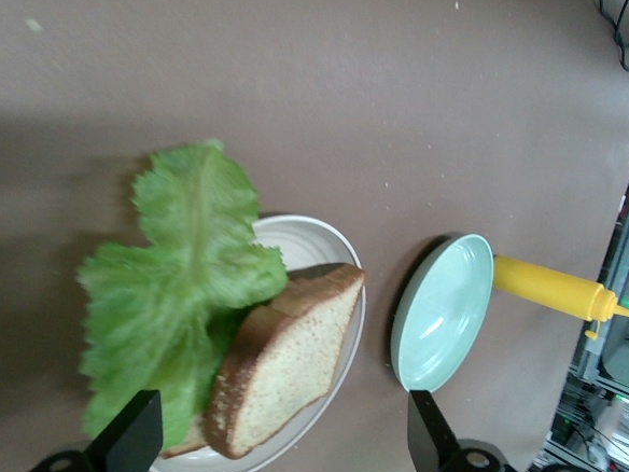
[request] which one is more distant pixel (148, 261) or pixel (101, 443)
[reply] Pixel (148, 261)
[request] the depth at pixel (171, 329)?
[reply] 0.203m
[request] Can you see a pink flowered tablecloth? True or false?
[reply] False
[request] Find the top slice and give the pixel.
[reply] (287, 366)
